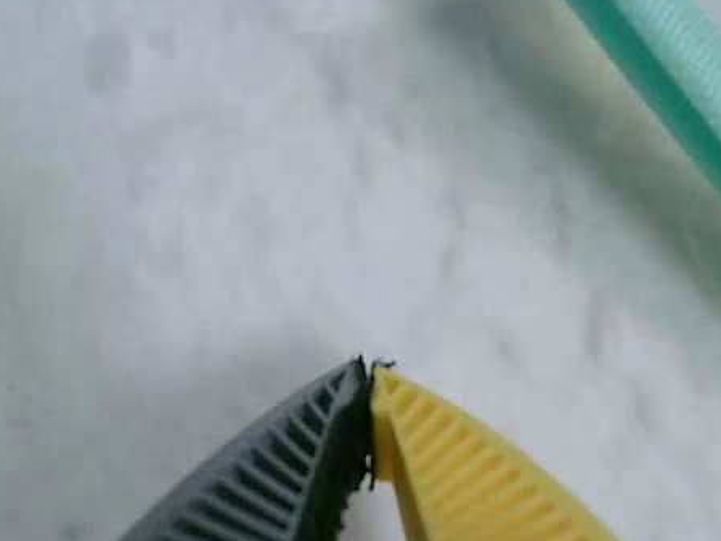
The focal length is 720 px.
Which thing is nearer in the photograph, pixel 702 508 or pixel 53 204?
pixel 702 508

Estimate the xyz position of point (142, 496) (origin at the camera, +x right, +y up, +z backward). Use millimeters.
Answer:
(-47, -49, -164)

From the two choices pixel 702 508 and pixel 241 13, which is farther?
pixel 241 13

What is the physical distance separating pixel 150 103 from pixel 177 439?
7.8cm

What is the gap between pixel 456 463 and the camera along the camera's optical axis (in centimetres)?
10.6

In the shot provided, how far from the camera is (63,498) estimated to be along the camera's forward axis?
166 millimetres

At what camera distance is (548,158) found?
160 millimetres

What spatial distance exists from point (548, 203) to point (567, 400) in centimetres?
4.4

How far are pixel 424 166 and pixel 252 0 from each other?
0.058 metres

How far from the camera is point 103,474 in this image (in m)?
0.166

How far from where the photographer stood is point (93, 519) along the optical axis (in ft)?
0.540

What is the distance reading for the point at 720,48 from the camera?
132mm

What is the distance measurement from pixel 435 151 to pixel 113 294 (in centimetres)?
8.1

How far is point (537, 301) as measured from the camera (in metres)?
0.157

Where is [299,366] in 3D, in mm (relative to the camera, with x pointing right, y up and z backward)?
(-13, -21, -162)

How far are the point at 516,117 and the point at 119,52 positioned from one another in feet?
0.313

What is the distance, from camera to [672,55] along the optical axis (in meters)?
0.132

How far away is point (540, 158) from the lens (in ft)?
0.527

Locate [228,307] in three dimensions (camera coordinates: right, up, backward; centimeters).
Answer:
(-3.0, -0.8, -16.7)

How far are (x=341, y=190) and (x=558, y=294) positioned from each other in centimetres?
5.4
